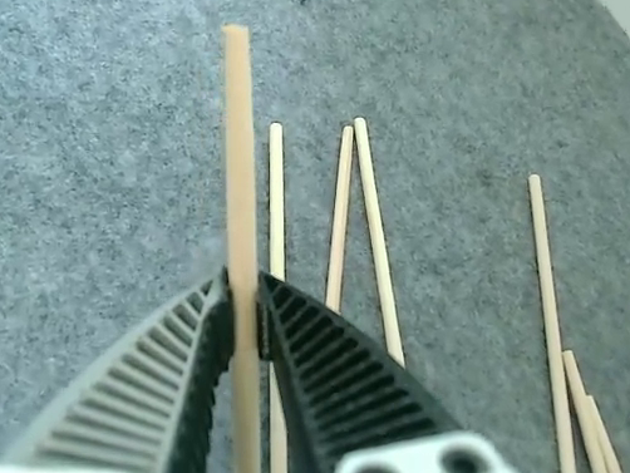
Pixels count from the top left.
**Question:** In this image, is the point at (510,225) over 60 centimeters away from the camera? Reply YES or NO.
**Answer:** NO

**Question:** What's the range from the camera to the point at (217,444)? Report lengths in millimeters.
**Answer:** Approximately 201 millimeters.

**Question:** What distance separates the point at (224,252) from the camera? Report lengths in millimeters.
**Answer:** The camera is 230 millimeters from the point at (224,252).

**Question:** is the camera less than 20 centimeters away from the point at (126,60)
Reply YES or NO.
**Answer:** NO

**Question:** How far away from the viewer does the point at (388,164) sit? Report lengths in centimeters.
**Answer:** I'd estimate 29.2 centimeters.

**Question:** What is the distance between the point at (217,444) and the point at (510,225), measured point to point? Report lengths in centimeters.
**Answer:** Approximately 19.3 centimeters.

